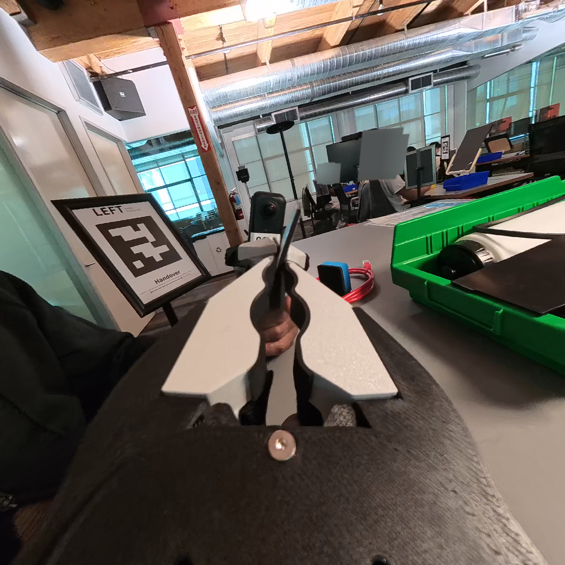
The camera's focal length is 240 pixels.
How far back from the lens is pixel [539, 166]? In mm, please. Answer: about 2758 mm
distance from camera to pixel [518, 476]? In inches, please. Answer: about 5.1 in
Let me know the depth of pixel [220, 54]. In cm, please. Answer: about 384.6 cm
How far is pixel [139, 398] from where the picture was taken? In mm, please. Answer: about 63 mm
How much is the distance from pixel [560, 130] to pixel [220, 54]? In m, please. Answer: about 4.668 m
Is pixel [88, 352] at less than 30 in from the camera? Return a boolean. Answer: true
